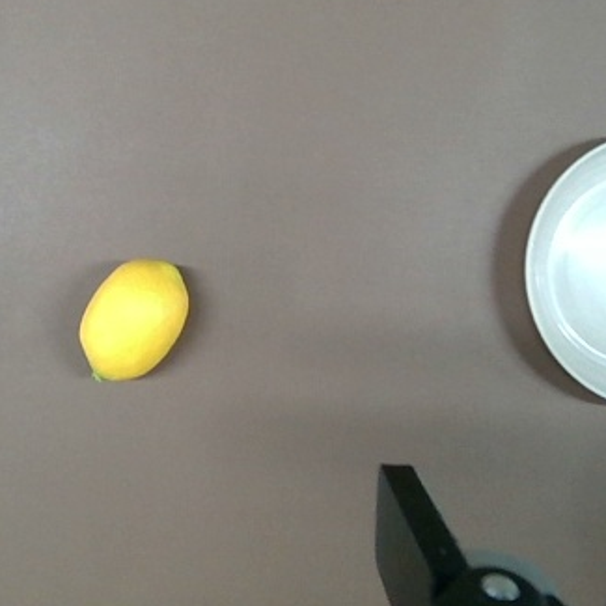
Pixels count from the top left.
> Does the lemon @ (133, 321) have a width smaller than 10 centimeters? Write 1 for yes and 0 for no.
1
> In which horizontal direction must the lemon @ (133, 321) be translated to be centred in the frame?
Right
